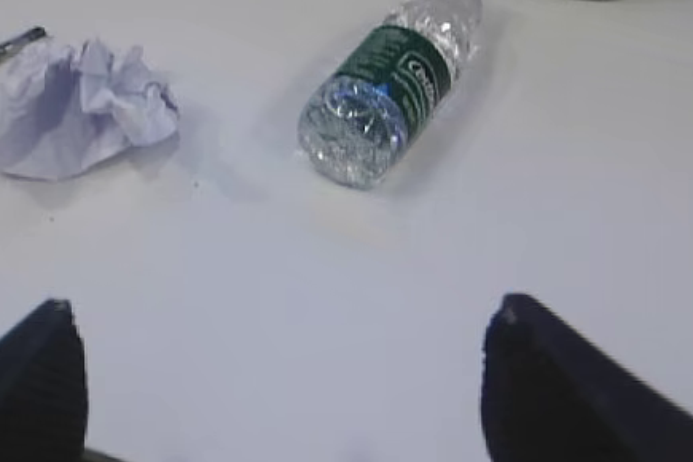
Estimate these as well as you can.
[request] Swinging the camera right or left: which one points it more away from the paper at pixel (121, 104)?
[reply] right
[request] Which half of the picture would contain the paper at pixel (121, 104), left or right, after a flip that keeps the top and bottom edges where they are?
[reply] right
